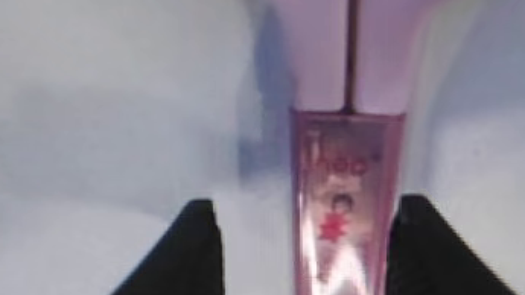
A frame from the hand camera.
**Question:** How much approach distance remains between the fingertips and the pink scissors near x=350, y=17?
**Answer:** 8 millimetres.

